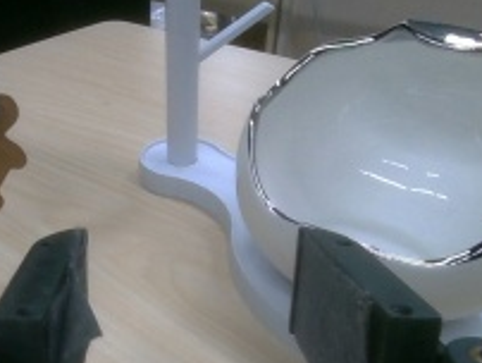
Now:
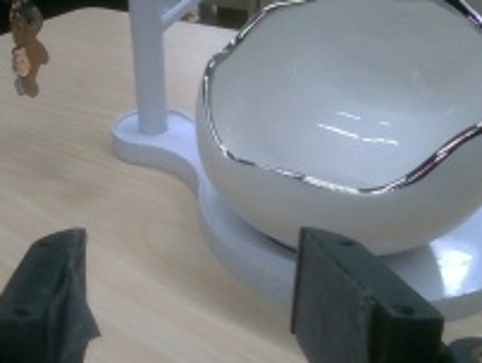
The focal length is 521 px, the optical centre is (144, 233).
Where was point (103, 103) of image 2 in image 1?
[129, 126]
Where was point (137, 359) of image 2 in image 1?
out of view
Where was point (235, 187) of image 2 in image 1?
[278, 243]
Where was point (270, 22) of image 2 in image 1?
[318, 65]
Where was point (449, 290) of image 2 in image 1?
out of view
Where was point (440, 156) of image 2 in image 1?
out of view
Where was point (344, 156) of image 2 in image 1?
[387, 207]
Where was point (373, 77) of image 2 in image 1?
[422, 126]
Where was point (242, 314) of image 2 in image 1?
out of view
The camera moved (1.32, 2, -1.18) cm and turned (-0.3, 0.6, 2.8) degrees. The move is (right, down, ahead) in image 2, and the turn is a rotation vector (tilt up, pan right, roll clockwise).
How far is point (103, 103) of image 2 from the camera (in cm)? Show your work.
Match in image 1: (129, 126)
Lens distortion: small
With the camera's turn undone = (129, 126) rotated by (0.3, -0.6, -2.8) degrees = (118, 124)
Disparity in y = 124 - 103 = 21 px
Pixels from centre = 124 - 233 = -109 px
Depth = (focal length * move down - pixels from centre * move ahead) / disparity = (521 * 2 - (-109) * (-1.18)) / 21 = (1042 - 128.62) / 21 = 913.38 / 21 = 43.5 cm
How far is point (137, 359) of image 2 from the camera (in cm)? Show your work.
Match in image 1: out of view, so can't triangulate
Depth by eye: about 22.3 cm
